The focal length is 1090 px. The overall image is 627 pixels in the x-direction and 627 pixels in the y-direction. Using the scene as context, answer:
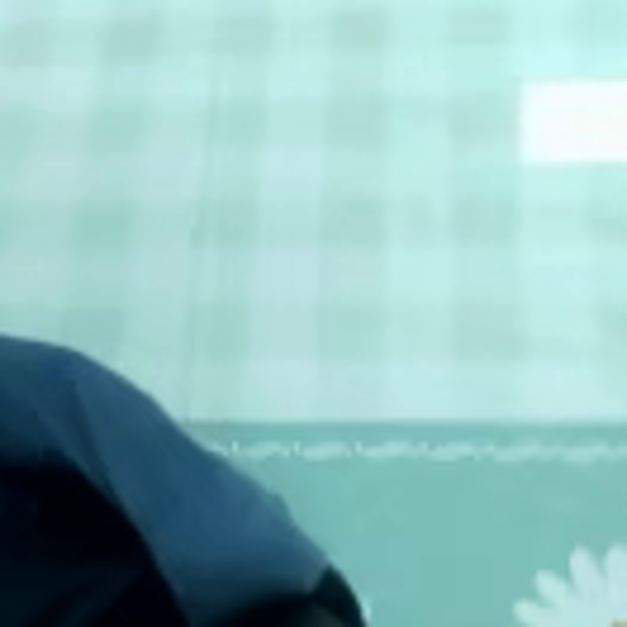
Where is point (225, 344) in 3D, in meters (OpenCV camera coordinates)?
(-0.052, 0.018, 0.647)

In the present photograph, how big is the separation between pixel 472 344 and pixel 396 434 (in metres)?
0.071

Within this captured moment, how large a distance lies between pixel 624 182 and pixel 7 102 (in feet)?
1.338

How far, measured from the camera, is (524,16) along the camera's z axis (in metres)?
0.746

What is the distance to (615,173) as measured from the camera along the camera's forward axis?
68.5cm

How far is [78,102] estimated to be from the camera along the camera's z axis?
0.740 m

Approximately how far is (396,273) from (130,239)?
16.8cm

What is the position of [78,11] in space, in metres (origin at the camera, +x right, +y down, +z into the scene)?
(-0.168, -0.216, 0.778)

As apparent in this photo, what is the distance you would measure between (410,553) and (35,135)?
1.231 feet

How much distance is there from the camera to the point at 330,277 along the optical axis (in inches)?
26.16

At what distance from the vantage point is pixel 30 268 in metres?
0.680

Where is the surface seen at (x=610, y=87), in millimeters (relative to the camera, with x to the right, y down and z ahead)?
(184, -141, 715)

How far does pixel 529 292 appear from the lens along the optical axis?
2.140 ft

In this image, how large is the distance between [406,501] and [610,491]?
0.106 meters

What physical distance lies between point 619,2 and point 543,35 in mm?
54

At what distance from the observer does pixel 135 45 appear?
0.760 metres

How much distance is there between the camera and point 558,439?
0.609 m

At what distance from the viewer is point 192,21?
76.6cm
